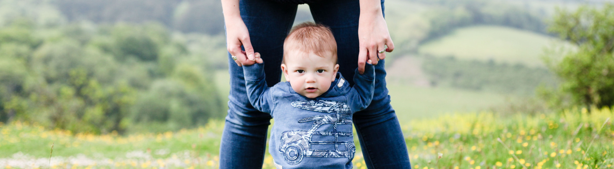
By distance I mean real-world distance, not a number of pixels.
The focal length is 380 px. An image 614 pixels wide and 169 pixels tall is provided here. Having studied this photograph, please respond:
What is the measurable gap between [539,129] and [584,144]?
2.57 meters

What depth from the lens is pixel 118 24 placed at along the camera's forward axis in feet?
114

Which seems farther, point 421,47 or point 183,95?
point 421,47

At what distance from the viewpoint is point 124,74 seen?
1043 inches

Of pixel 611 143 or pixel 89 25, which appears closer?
pixel 611 143

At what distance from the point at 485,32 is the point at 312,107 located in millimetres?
37798

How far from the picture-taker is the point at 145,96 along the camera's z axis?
23.6 meters

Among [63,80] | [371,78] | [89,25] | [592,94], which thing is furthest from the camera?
[89,25]

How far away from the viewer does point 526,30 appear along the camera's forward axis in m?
36.4

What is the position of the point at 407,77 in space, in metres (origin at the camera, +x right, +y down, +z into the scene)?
(8.62, -0.64, 32.53)

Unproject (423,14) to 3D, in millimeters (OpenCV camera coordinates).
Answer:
(12193, -7363, 39750)

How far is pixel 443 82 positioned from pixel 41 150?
101 feet

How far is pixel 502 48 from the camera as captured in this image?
32781 mm

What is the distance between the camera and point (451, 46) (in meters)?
34.7

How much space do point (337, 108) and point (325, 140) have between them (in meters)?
0.12

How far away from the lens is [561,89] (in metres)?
8.12

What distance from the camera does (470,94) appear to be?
30781 mm

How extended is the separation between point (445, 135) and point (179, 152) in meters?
3.43

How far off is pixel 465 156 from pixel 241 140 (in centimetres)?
166

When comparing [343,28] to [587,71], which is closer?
[343,28]

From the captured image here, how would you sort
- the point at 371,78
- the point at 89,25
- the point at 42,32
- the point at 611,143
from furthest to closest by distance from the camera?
1. the point at 89,25
2. the point at 42,32
3. the point at 611,143
4. the point at 371,78

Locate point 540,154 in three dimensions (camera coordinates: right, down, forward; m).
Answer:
(1.39, 0.42, 2.26)

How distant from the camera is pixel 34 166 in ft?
10.9
